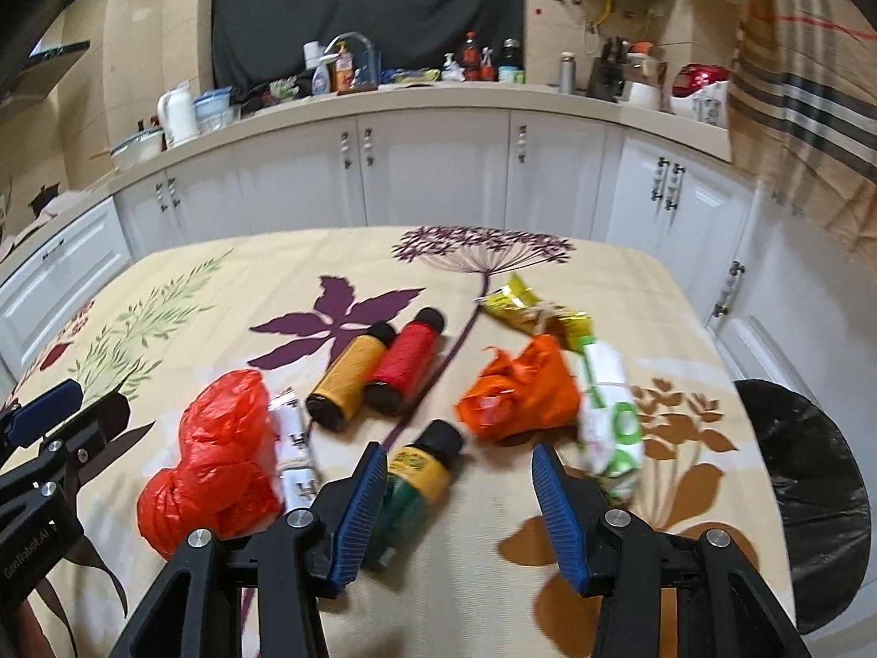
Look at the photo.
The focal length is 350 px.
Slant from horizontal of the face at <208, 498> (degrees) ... 56
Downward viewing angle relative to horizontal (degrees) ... 38
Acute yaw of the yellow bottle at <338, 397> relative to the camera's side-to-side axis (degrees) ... 65
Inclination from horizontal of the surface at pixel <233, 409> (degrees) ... 22
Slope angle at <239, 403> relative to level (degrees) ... 24
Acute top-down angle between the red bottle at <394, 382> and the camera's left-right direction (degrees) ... 65
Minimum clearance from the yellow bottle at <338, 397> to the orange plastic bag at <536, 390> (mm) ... 48
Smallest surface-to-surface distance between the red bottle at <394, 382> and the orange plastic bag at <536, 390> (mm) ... 27
